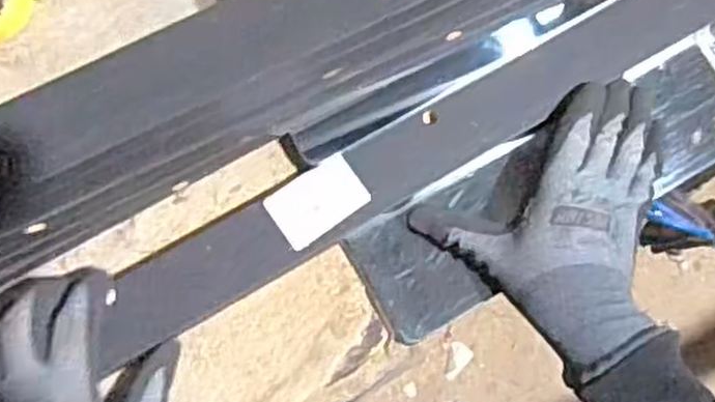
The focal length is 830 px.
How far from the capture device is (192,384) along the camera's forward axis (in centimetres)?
56.0

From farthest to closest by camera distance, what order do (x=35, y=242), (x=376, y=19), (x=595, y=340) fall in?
(x=35, y=242) > (x=595, y=340) > (x=376, y=19)

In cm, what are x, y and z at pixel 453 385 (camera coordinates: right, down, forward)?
(17.2, 32.7, 148.2)

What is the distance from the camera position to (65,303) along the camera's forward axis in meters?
0.52

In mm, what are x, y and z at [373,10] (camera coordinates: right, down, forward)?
(9, -100, 429)

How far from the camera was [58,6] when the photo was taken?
61.3cm

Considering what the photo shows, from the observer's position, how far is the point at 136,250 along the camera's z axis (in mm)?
574

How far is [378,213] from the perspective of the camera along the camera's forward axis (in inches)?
21.76

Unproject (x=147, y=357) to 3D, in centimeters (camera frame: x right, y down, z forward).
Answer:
(-12.8, 9.6, 53.5)

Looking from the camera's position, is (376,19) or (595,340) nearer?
(376,19)

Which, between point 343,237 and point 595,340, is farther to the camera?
point 343,237

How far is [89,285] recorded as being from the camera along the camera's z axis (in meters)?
0.53

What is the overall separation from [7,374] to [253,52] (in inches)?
9.13

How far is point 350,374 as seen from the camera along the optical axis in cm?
56.2

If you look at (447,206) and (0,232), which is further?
(447,206)

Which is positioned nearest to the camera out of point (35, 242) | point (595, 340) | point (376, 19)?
point (376, 19)

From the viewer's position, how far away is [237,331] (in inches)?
22.15

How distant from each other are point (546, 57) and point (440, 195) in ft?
0.39

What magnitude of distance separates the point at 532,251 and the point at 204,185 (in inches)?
9.04

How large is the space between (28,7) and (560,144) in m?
0.39

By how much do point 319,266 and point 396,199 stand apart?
0.07m

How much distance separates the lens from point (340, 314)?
56.0cm

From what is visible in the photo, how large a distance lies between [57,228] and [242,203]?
0.12 metres
